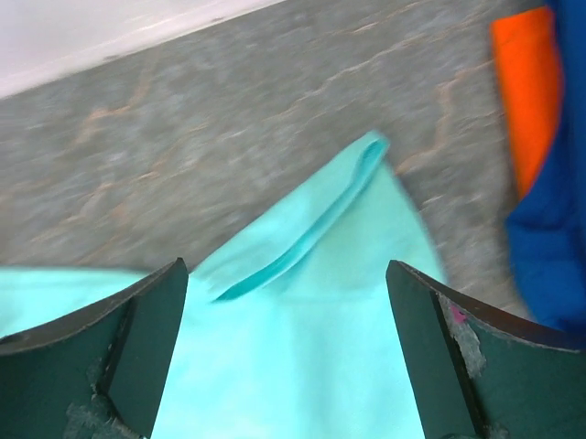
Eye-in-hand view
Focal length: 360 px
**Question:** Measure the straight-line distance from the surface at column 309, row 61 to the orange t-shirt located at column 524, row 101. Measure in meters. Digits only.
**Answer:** 0.147

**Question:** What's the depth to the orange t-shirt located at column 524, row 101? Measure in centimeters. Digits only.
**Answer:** 21.5

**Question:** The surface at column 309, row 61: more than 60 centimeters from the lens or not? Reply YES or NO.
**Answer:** NO.

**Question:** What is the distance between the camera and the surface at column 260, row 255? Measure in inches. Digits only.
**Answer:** 10.1

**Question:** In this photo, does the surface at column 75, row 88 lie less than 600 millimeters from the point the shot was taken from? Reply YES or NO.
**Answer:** YES.

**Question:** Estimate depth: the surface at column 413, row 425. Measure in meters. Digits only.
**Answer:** 0.231

